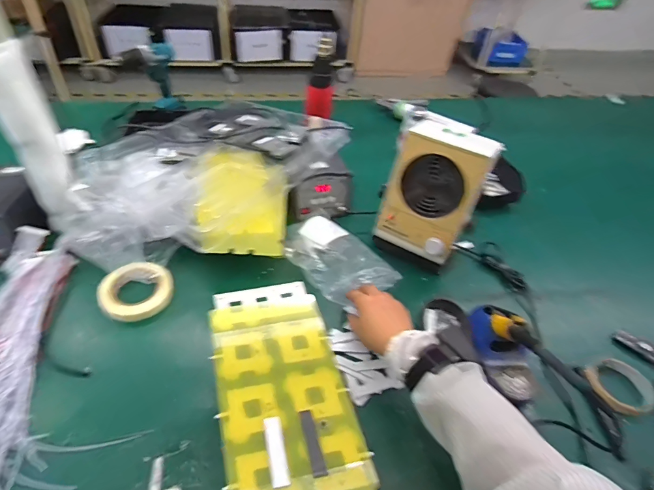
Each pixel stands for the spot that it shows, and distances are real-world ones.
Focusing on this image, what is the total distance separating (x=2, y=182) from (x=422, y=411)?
0.845 metres

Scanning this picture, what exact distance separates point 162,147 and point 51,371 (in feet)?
1.549

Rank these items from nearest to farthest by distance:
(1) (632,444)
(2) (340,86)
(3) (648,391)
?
1. (1) (632,444)
2. (3) (648,391)
3. (2) (340,86)

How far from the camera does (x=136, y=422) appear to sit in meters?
0.509

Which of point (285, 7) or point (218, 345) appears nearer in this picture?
point (218, 345)

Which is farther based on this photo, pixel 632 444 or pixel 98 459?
pixel 632 444

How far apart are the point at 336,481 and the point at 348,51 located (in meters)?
2.768

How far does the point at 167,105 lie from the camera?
41.37 inches

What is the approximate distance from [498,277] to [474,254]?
0.061 metres

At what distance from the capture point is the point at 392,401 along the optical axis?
576mm

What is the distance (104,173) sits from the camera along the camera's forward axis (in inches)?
26.89

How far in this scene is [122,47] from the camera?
7.775ft

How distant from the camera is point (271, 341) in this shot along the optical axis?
0.467m

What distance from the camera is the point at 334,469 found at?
14.74 inches

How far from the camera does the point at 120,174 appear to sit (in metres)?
0.697

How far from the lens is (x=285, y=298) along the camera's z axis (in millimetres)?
514

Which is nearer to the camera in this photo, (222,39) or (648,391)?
(648,391)

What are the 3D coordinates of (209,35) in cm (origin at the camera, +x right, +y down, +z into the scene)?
(-74.6, -132.8, 240.0)

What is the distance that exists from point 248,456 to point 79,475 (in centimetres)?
25.5

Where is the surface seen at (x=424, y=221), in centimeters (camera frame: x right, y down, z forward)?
(16.8, -4.2, 70.4)

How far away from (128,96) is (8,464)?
2564mm

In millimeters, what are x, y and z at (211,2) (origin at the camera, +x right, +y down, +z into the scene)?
(-729, -1527, 2383)

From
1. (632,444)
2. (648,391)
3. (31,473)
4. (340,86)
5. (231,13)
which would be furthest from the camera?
(340,86)
